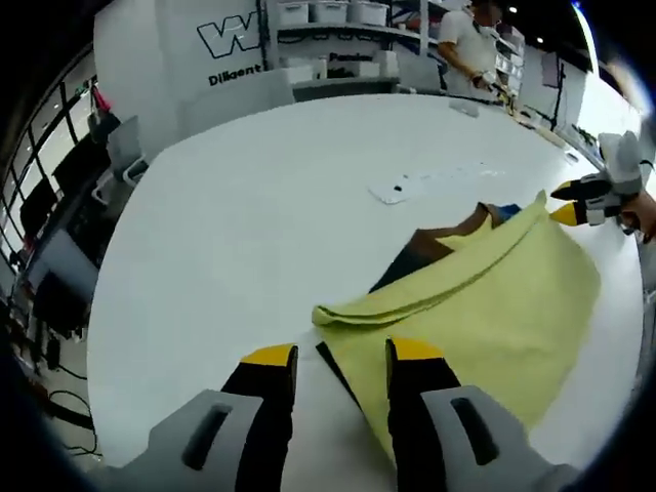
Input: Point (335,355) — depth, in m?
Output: 0.135 m.
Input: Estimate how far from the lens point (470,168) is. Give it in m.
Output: 0.299 m.
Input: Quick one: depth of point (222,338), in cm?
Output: 14.9 cm.
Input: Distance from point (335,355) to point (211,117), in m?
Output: 0.847 m.
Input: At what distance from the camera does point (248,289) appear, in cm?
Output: 17.9 cm.
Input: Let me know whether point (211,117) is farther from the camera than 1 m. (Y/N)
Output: N.
